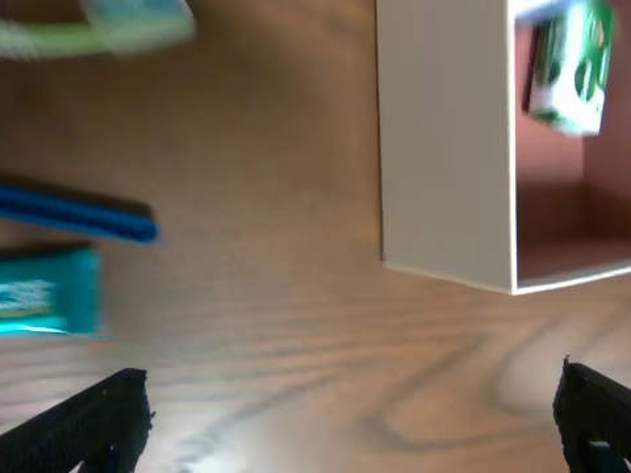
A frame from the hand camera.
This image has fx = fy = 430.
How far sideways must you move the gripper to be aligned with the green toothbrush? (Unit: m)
0.107 m to the left.
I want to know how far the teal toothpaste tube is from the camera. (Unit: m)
Approximately 0.155 m.
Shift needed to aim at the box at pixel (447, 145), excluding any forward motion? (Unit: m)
0.047 m to the right, 0.026 m up.
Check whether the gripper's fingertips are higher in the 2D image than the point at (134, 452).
Yes.
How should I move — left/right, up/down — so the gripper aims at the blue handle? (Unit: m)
0.115 m to the left, 0.011 m up.
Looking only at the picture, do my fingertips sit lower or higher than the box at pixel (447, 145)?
Lower.
